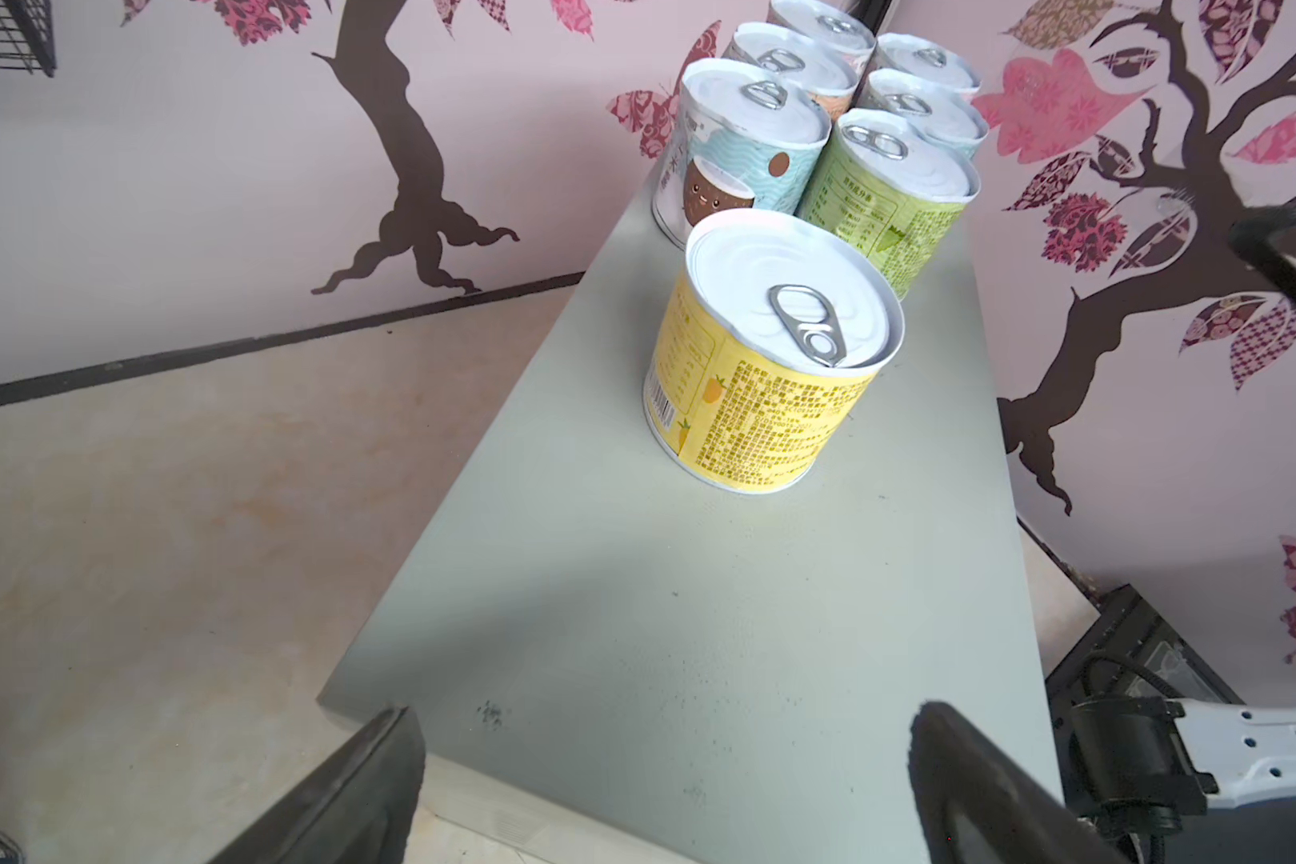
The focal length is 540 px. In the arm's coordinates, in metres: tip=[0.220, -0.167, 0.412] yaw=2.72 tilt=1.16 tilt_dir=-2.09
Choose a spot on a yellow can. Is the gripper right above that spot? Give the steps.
Yellow can: pixel (782, 321)
Spot straight below the gripper: (610, 793)
Gap right in the picture ≈ 0.038 m
Gap up in the picture ≈ 0.106 m
Picture right, in the arm's axes = (cos(yaw), sin(yaw)) = (cos(2.72), sin(2.72)) = (-0.912, 0.409)
Picture up, in the arm's axes = (-sin(yaw), cos(yaw)) = (-0.409, -0.912)
Move = gap right × picture right + gap up × picture up = 0.038 × (-0.912, 0.409) + 0.106 × (-0.409, -0.912) = (-0.078, -0.081) m
Goal = tip + move = (0.220, -0.167) + (-0.078, -0.081) = (0.142, -0.248) m
Length of the move = √((-0.078)² + (-0.081)²) = 0.112 m
Lined up (within 0.02 m)? 0.112 ≥ 0.02, so no
